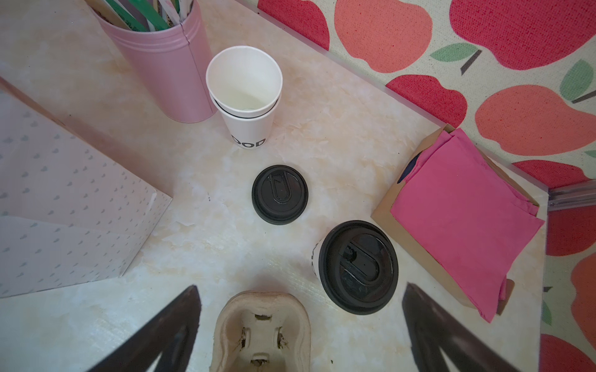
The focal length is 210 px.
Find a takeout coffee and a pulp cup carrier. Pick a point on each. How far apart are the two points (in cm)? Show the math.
Takeout coffee: pixel (358, 267), depth ≈ 21.2 cm
Pulp cup carrier: pixel (261, 329), depth ≈ 26.3 cm
Difference across the image ≈ 14.3 cm
Depth difference = 26.3 - 21.2 = 5.1 cm
Straight-line distance = √(difference across the image² + depth difference²) = √(14.3² + 5.1²) = 15.2 cm
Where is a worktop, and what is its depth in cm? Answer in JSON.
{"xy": [226, 241], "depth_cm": 31.0}
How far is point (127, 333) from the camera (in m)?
0.260
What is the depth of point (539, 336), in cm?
35.5
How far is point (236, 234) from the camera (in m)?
0.316
